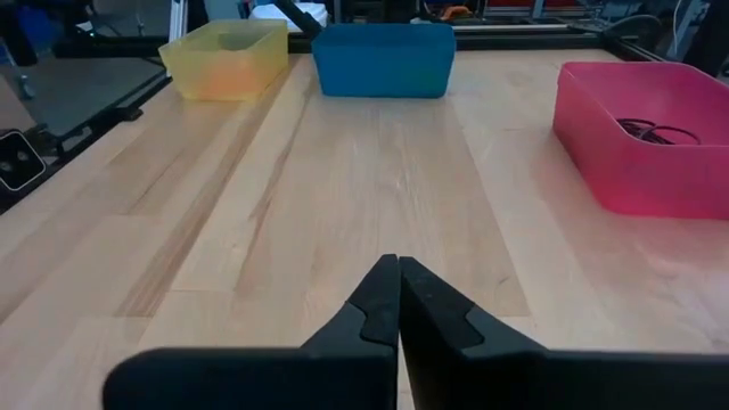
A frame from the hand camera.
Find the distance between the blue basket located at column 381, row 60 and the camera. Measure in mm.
approximately 463 mm
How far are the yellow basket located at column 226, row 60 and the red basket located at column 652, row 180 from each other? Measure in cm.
approximately 46.7 cm
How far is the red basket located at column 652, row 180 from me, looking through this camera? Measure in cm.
approximately 27.1 cm
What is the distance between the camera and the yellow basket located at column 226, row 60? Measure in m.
approximately 0.465 m
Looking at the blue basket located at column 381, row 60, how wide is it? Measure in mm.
approximately 173 mm
